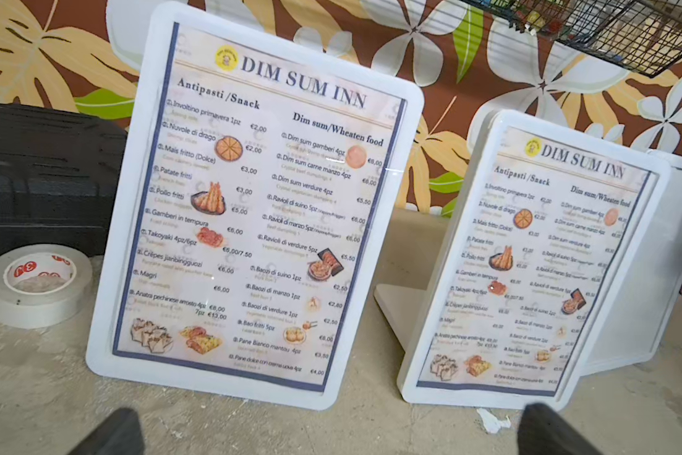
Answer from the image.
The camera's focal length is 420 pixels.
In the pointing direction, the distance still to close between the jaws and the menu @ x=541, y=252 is 0.20 m.
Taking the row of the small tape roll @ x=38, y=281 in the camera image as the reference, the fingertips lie below it.
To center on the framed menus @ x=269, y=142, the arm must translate left.
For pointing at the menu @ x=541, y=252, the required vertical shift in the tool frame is down.
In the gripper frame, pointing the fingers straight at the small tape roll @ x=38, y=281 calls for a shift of 0.22 m left and 0.10 m down.
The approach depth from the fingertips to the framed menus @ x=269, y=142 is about 0.18 m.
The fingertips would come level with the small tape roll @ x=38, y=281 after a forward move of 0.18 m.
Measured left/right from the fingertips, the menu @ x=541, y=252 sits 0.16 m right.
